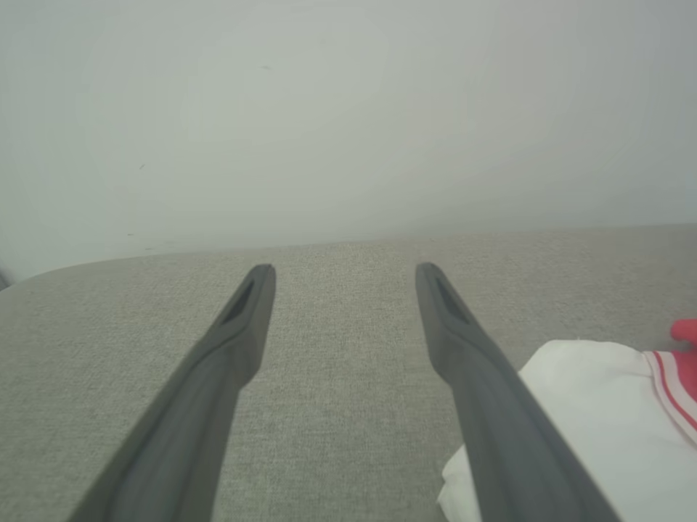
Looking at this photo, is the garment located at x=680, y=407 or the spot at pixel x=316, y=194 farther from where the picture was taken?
the spot at pixel x=316, y=194
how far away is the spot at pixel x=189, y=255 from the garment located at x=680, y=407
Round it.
0.41m
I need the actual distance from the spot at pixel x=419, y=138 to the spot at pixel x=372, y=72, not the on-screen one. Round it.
0.11m
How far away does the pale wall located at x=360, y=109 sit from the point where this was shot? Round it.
0.48m
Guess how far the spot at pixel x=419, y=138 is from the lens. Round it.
0.50m
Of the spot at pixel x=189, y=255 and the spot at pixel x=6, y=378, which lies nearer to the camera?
the spot at pixel x=6, y=378
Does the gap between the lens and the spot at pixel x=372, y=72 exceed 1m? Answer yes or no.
no
